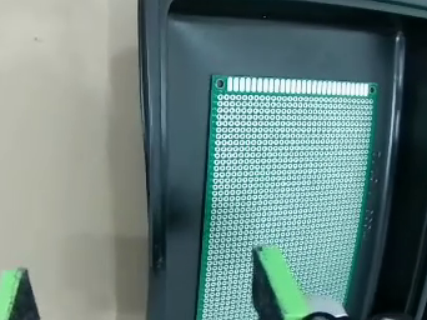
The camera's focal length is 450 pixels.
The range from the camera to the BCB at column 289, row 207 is 19 centimeters.
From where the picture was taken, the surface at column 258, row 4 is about 15 centimeters away.
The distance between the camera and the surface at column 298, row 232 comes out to 19 centimeters.
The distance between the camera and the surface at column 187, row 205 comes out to 17 centimeters.
